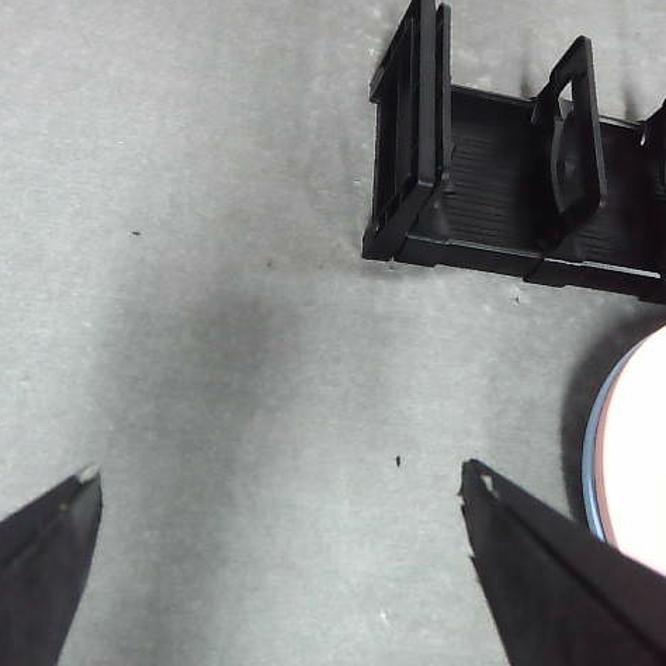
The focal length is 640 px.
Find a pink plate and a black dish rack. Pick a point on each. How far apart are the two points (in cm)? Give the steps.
Pink plate: at (665, 443), depth ~ 36.2 cm
Black dish rack: at (524, 173), depth ~ 39.7 cm
Difference in the image plane ~ 17.4 cm
Depth difference = 39.7 - 36.2 = 3.5 cm
Distance = sqrt(difference in the image plane**2 + depth difference**2) = sqrt(17.4**2 + 3.5**2) = 17.7 cm
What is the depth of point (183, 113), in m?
0.370
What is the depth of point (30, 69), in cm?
36.0
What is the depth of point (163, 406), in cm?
31.4
